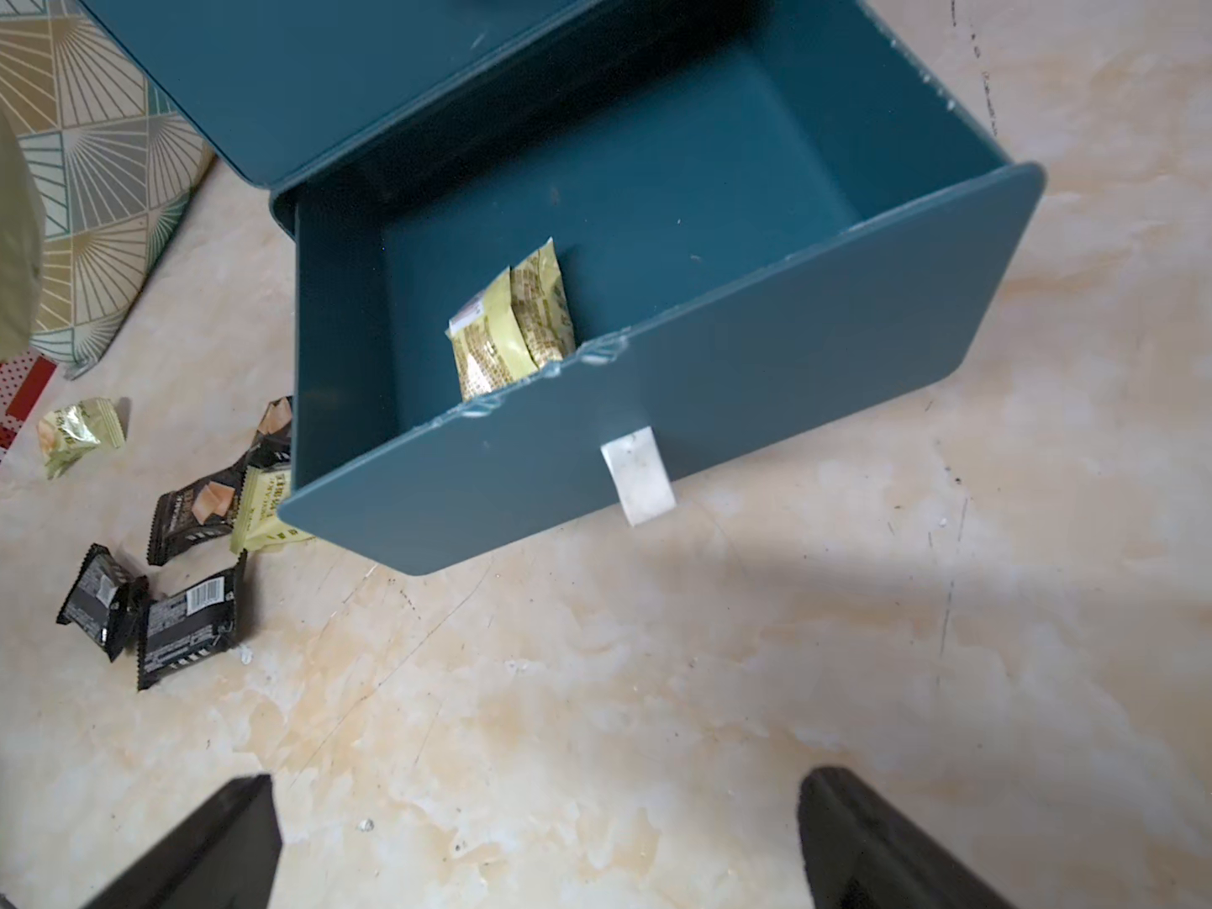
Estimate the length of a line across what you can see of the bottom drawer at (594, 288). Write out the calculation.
True size ≈ 18.9 cm
Edges: (296, 402), (987, 138)
Size in pixels = √((987 − 296)² + (402 − 138)²) = 740 px
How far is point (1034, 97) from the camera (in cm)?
26.9
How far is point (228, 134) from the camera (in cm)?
18.3
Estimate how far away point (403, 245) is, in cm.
27.8
